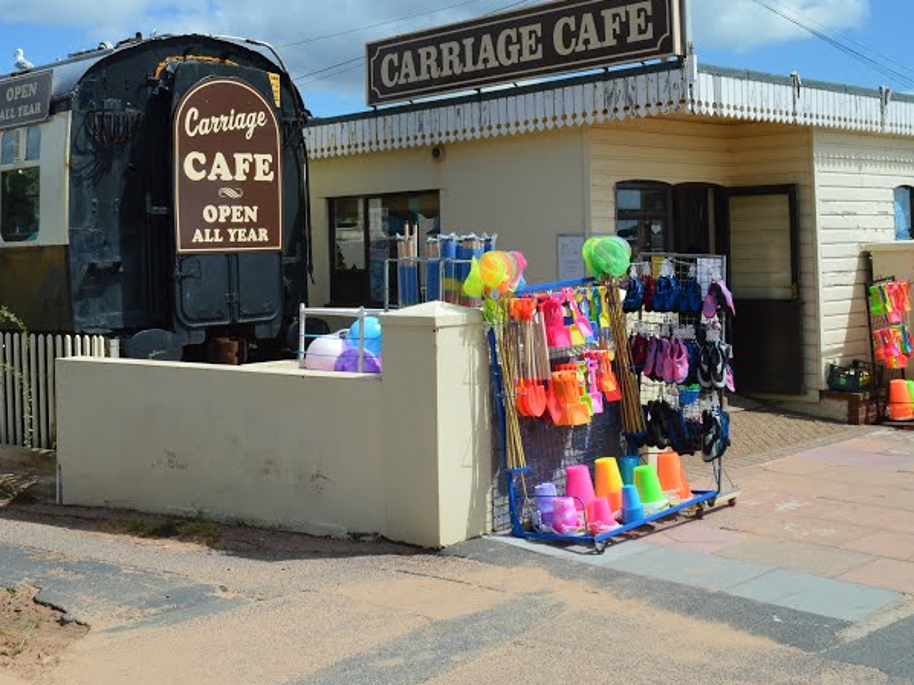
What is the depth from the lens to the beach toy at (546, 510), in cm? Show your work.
Opposite edges: (544, 482), (547, 531)
Actual size parallel to the image plane ≈ 34.5 cm
Apparent size = √((547 - 544)² + (531 - 482)²) = 49 px
Focal length ≈ 1180 px
Depth = focal length × actual size / apparent size = 1180 × 34.5 / 49 = 830.8 cm
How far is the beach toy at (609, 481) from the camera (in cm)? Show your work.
Opposite edges: (612, 457), (612, 512)
Actual size parallel to the image plane ≈ 39.5 cm
Apparent size = 512 - 457 = 55 px
Depth = focal length × actual size / apparent size = 1180 × 39.5 / 55 = 847.5 cm
